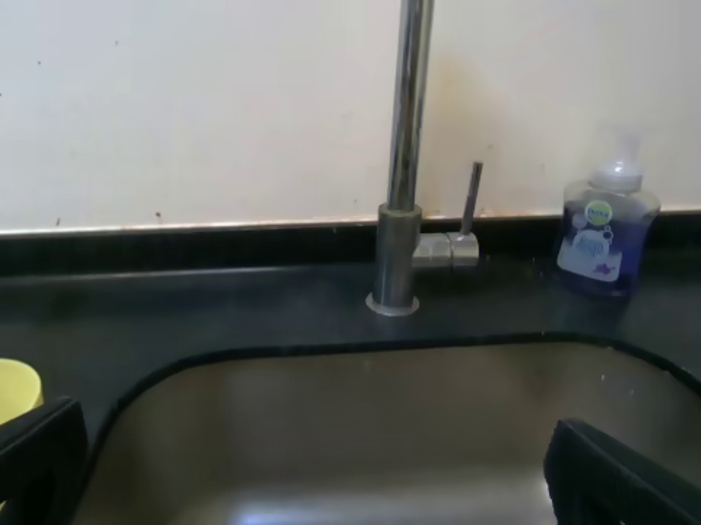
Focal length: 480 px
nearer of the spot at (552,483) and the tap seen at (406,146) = spot at (552,483)
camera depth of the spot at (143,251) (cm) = 46.7
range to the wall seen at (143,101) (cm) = 42.2
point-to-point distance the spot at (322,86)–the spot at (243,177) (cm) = 11.4
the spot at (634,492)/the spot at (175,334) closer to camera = spot at (634,492)
